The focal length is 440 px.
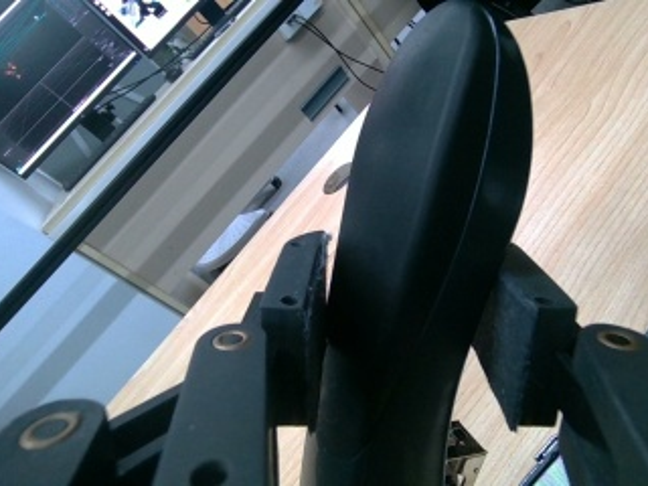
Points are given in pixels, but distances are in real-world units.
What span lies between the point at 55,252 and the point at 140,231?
40.5 cm

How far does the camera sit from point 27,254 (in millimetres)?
1294

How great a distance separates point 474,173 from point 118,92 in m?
2.004

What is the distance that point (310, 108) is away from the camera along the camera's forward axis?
1604 mm

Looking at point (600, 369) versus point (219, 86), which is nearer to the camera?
point (600, 369)

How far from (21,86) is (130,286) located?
32.67 inches

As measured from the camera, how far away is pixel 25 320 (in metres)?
1.327

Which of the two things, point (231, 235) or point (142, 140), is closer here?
point (142, 140)

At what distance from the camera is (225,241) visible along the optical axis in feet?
6.845

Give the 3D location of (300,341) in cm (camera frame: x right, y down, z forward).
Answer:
(-0.4, 1.7, 7.5)

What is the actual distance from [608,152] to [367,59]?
1.446 m

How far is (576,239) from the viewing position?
0.252 m

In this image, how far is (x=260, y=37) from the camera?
45.27 inches

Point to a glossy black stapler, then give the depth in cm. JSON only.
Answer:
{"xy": [438, 150], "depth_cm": 7.2}

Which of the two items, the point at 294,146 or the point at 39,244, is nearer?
the point at 39,244

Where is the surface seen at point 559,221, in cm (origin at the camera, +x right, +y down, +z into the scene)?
(14.9, -1.3, 26.8)

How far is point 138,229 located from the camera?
1450mm

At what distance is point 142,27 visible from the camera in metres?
1.696
